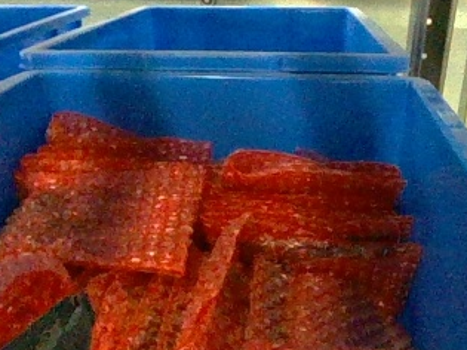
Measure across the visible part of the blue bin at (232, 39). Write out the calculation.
Actual size ≈ 34.9 cm
Endpoints: (57, 38), (392, 41)
Size in pixels = √((392 − 57)² + (41 − 38)²) = 335 px
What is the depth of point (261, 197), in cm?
43.6
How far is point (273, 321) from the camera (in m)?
0.344
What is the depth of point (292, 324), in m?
0.345
